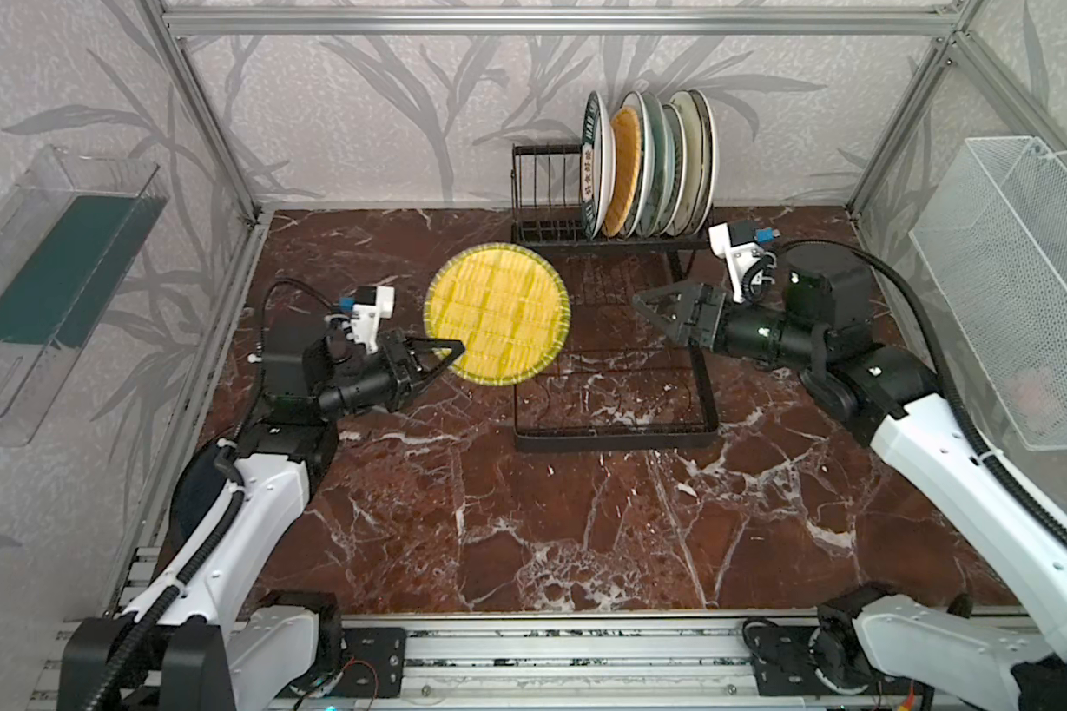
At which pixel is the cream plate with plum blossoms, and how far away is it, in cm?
(701, 141), 79.2 cm
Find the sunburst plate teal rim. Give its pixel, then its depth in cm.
(702, 107), 81.1 cm
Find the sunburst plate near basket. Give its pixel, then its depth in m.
(684, 98), 0.848 m
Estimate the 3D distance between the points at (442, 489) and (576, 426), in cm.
21.5
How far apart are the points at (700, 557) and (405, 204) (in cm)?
81.5
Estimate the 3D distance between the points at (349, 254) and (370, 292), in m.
0.439
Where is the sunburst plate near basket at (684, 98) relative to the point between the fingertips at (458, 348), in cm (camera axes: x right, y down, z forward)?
29.2, -32.2, 6.9
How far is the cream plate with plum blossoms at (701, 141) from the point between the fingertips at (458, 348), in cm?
39.4
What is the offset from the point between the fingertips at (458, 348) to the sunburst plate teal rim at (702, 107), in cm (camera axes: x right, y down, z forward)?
30.6, -30.2, 3.2
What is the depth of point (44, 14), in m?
0.765
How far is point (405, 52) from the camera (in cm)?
104.0
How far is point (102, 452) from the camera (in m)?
0.868
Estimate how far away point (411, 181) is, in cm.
125.4
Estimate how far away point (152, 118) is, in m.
0.984
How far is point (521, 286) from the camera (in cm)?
81.0
